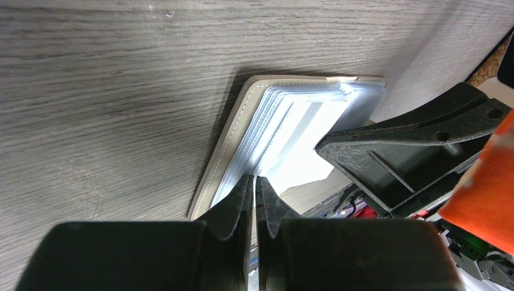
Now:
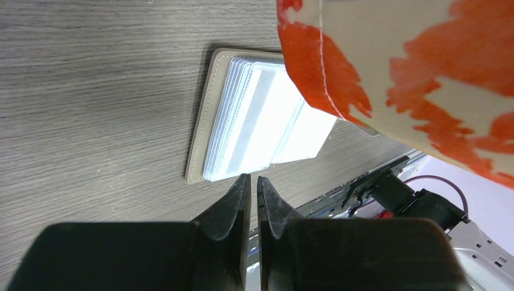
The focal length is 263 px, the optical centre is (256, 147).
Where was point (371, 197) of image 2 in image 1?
[361, 201]
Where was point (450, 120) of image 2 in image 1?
moved
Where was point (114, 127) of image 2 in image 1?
[107, 179]
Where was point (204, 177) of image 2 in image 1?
hidden
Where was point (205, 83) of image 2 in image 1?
[226, 115]
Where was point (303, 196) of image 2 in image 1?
[302, 208]
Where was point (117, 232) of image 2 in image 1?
on the gripper
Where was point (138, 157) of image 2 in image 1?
[135, 206]
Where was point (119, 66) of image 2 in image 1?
[118, 104]
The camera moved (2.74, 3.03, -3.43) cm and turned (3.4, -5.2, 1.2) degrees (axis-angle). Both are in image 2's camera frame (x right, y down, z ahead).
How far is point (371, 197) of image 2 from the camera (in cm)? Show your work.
In image 1: (361, 201)
Lens distortion: small
Corrected for the turn = (361, 201) rotated by (-3.4, 5.2, -1.2) degrees = (393, 218)
Disparity in x = 393 - 371 = 22 px
Pixels from centre = 393 - 256 = 137 px
Depth = (focal length · move right - pixels from centre · move ahead) / disparity = (263 · 2.74 - 137 · (-3.43)) / 22 = (720.62 - (-469.91)) / 22 = 1190.53 / 22 = 54.1 cm
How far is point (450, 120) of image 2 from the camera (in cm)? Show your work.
In image 1: it moved, so can't triangulate
Depth ≈ 4.3 cm
